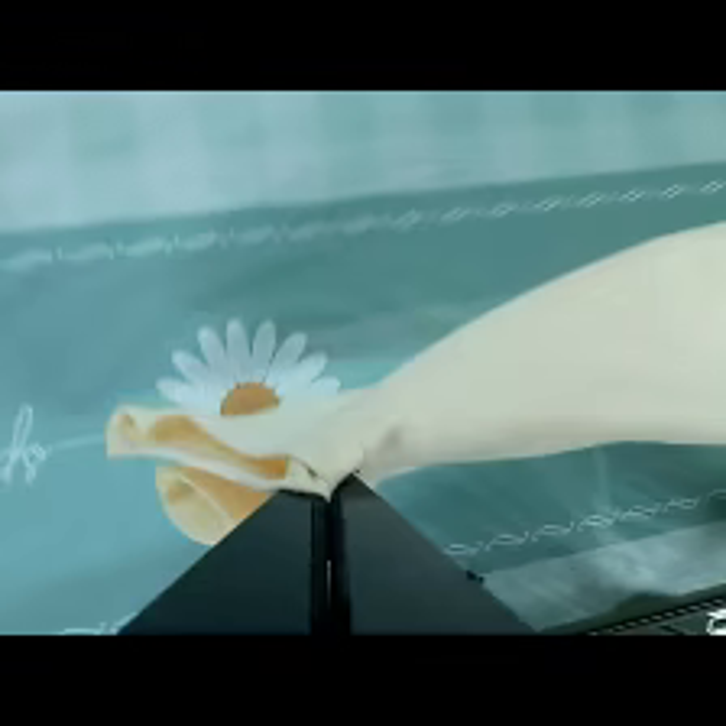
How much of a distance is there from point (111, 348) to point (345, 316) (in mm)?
145

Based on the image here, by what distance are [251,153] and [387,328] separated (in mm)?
140

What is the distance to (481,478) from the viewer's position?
0.521 m

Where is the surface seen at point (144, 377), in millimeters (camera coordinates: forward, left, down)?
(465, 116, 1)

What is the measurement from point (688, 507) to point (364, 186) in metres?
0.326

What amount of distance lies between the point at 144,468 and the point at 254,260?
144 mm

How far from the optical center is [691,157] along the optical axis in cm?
57.2

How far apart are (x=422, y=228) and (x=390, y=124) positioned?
7.2 cm

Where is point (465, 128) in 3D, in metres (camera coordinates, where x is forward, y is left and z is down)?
(0.528, -0.086, -0.168)

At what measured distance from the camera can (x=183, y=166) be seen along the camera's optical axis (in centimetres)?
47.9

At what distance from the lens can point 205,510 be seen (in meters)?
0.473

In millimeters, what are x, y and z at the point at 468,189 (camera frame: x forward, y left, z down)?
(527, -88, -126)

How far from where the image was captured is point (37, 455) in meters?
0.451

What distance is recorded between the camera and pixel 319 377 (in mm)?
492

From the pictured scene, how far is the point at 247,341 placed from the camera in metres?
0.481

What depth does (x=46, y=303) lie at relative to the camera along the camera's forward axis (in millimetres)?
453

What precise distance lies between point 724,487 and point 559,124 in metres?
0.289

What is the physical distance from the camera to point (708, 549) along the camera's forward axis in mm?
565
